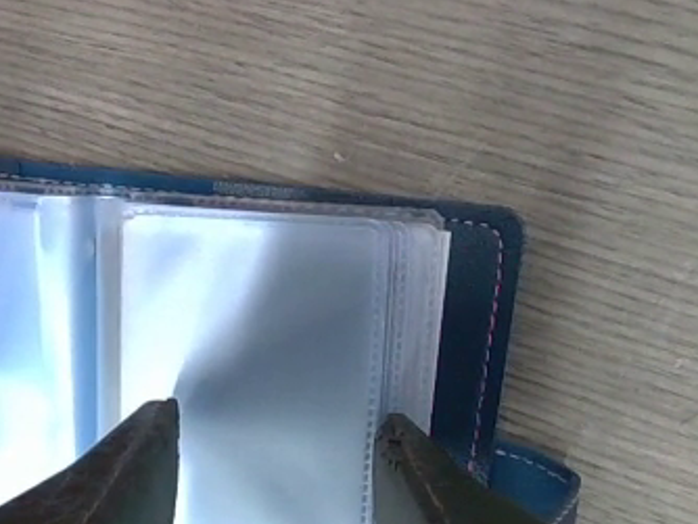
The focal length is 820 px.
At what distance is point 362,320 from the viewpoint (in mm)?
148

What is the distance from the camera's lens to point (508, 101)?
0.145 metres

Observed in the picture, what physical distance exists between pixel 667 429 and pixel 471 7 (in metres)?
0.080

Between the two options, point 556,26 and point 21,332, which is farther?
point 21,332

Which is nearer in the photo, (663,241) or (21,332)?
(663,241)

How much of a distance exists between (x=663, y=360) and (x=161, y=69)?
0.106m

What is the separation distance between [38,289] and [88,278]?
1.2 centimetres

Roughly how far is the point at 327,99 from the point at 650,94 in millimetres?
55

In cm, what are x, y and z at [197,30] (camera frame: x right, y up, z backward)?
(-2.9, 4.3, -15.6)

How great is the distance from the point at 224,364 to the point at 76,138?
56 mm

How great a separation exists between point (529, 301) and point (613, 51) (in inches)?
1.71

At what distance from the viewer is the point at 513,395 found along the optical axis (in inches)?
5.91

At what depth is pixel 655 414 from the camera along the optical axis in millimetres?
145

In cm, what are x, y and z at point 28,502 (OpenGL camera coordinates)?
(-3.8, -2.9, -9.3)

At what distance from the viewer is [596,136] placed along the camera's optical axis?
0.142 metres

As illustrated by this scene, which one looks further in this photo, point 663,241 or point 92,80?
point 92,80

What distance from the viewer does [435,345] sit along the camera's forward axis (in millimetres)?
148

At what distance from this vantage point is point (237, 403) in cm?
15.3

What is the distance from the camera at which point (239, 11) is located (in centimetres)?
15.4

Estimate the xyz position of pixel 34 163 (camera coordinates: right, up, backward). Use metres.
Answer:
(-0.065, 0.020, -0.167)

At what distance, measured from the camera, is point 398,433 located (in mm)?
129
